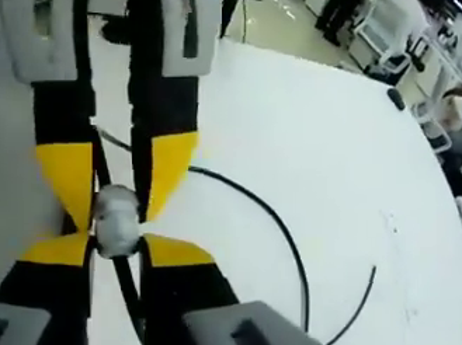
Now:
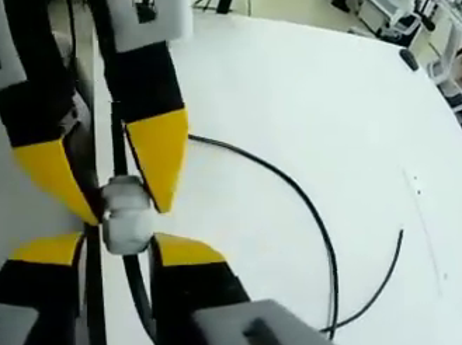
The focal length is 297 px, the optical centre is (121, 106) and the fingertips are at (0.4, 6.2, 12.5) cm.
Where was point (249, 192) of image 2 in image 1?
[226, 216]
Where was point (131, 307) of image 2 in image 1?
[120, 308]
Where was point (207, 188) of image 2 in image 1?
[186, 209]
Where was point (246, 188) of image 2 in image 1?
[223, 211]
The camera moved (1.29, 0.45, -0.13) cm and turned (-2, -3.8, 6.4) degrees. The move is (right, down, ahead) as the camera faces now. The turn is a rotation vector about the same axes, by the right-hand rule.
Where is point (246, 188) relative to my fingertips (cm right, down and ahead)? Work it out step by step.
In image 1: (223, 211)
Lens distortion: too large to triangulate
Depth by eye: about 33.9 cm
Right of the camera: about 15.7 cm
Down from the camera: about 10.4 cm
Offset = (right, down, depth) - fingertips = (15.7, 10.4, 33.9) - (0.4, 6.2, 12.5) = (15.3, 4.2, 21.4) cm
Would the fingertips close on that exact spot? no
